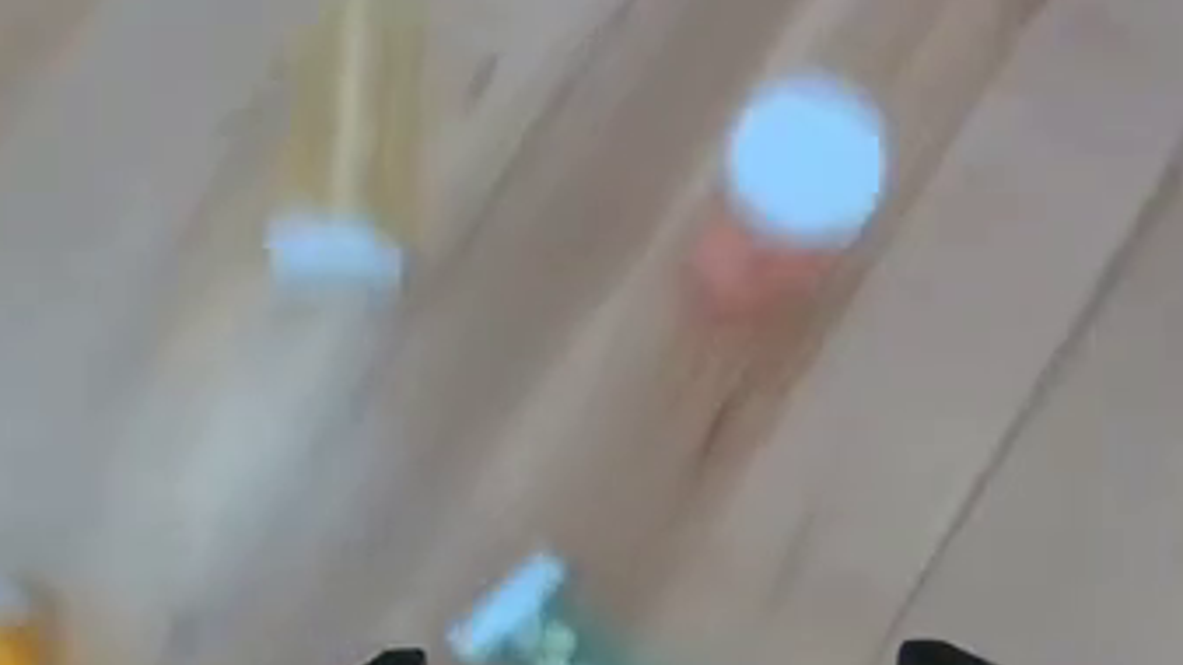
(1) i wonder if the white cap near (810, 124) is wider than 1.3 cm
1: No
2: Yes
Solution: 2
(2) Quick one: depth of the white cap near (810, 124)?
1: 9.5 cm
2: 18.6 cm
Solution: 2
